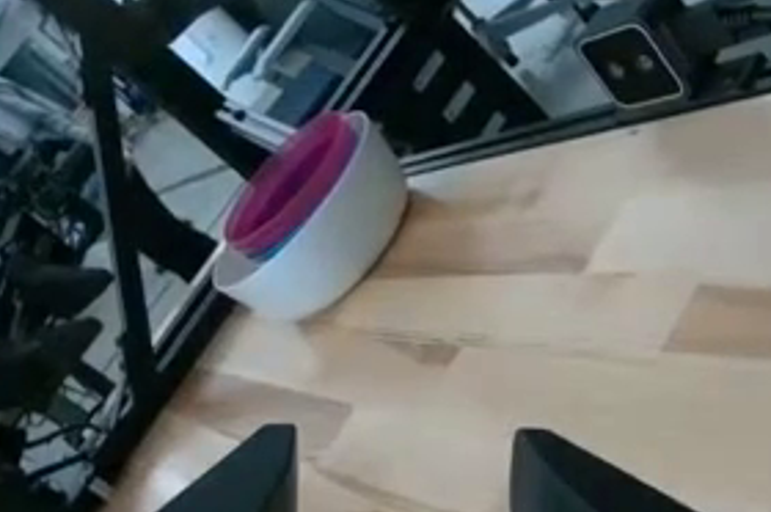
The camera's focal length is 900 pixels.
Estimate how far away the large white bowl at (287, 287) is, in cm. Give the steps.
Physical span ≈ 14.3 cm
Opposite edges: (251, 307), (395, 156)
Span in the image = √((395 − 251)² + (307 − 156)²) = 209 px
Depth = focal length × physical span ÷ span in the image = 900 × 14.3 ÷ 209 = 61.6 cm
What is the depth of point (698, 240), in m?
0.345
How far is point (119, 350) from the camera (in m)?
0.774
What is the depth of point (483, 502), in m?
0.346
